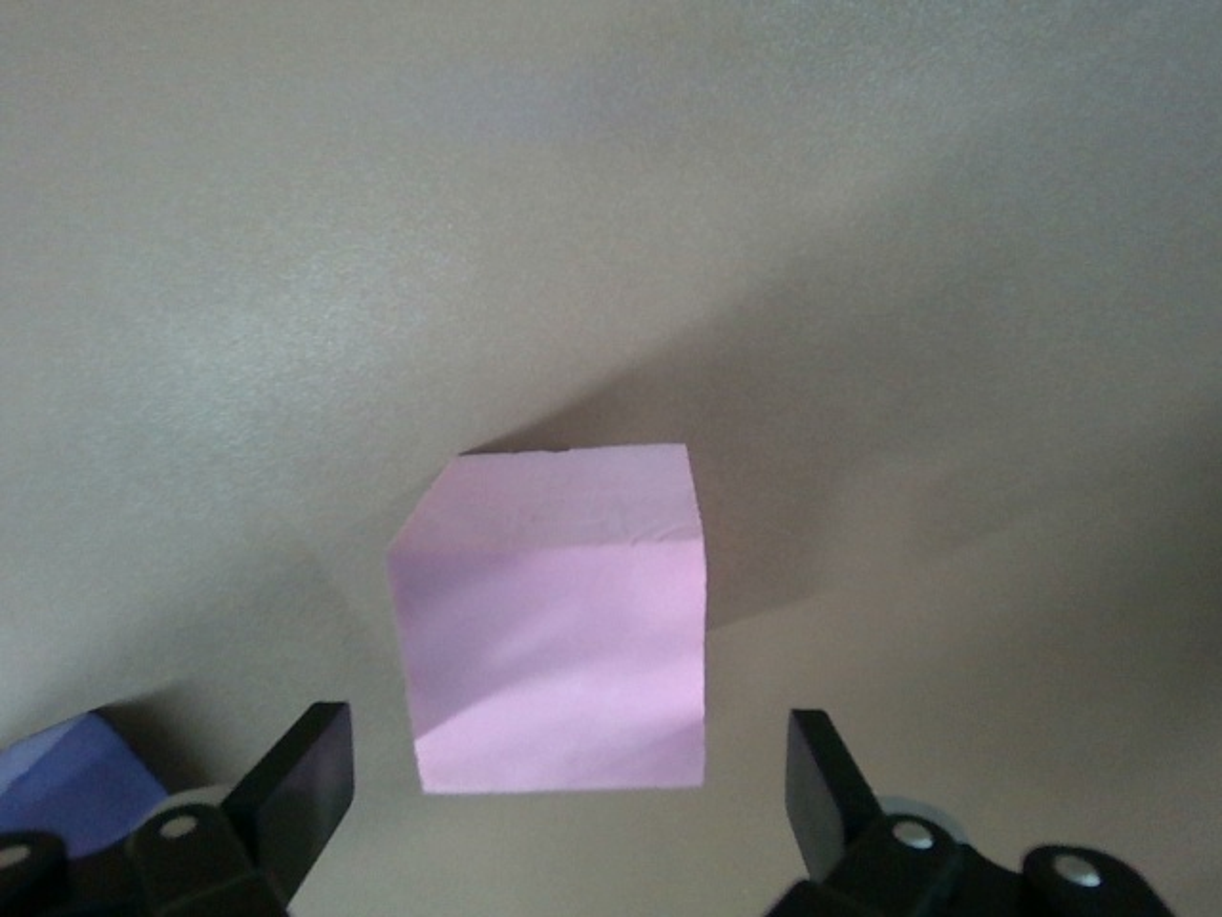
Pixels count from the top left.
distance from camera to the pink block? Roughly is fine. approximately 142 mm
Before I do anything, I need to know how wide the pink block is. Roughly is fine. approximately 60 mm
